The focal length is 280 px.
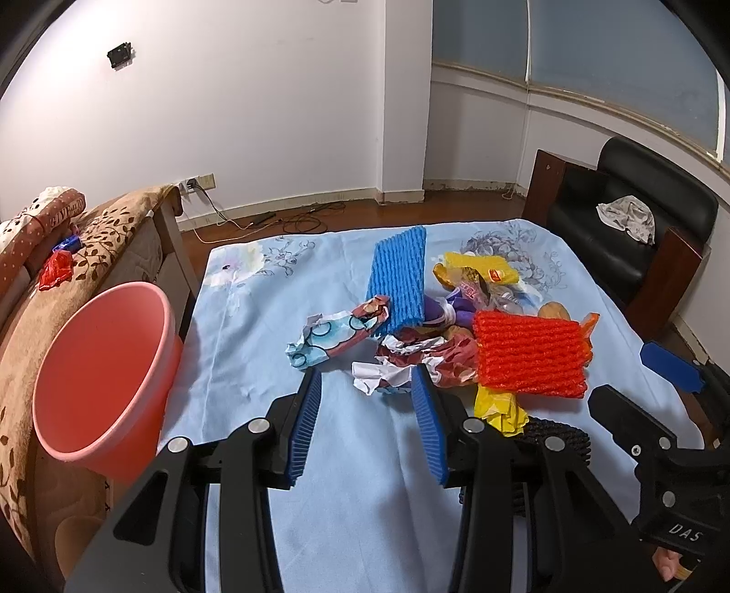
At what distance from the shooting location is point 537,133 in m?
1.625

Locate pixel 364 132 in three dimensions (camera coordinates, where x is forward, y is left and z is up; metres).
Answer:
(1.457, 0.009, 1.002)

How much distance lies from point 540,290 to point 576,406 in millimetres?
164

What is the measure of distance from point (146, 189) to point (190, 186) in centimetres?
81.4

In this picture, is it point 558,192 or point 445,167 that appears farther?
point 445,167

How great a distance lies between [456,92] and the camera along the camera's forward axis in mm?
1448

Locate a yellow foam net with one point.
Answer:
(483, 269)

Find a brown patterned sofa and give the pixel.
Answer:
[100, 241]

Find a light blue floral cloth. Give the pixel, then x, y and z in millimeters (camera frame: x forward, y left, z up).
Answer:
[255, 328], at (256, 106, -27)

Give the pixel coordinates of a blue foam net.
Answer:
(399, 280)

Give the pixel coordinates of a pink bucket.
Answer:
[102, 374]

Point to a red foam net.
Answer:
(531, 353)

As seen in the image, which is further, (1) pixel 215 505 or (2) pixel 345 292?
(2) pixel 345 292

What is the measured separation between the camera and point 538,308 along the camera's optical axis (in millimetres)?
280

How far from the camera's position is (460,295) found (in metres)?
0.235

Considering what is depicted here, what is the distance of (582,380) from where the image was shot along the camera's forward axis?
14.9cm

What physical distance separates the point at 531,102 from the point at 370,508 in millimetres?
2515

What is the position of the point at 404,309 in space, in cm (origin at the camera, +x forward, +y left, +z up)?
(19.4, -2.7, -0.7)

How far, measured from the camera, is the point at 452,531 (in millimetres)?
126

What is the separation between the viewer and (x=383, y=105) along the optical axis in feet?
4.161

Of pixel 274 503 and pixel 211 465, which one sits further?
pixel 274 503

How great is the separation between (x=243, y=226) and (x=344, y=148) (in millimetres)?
748

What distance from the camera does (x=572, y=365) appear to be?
15.6cm
